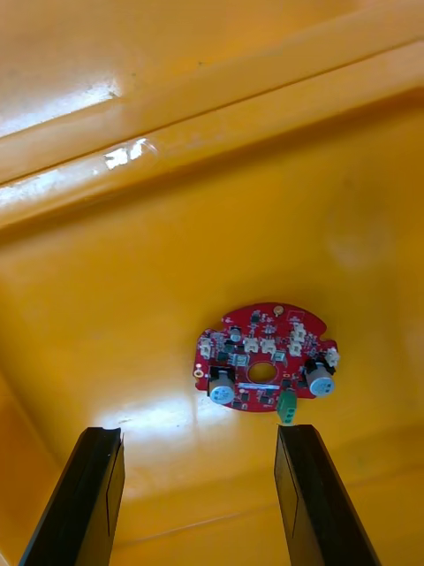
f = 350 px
**The board less wide than 3.9 centimeters?**
Nope.

**Checking: how far is the board from my camera right now, in cm? A rough figure will do. Just the number.**
23

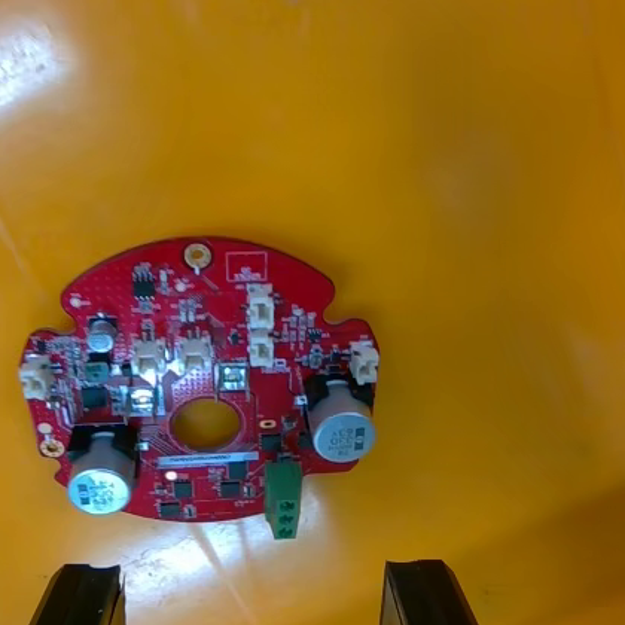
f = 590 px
**Checking: how far is the circuit board from my camera right now, in cm? A rough figure will do. Just the number.**
15

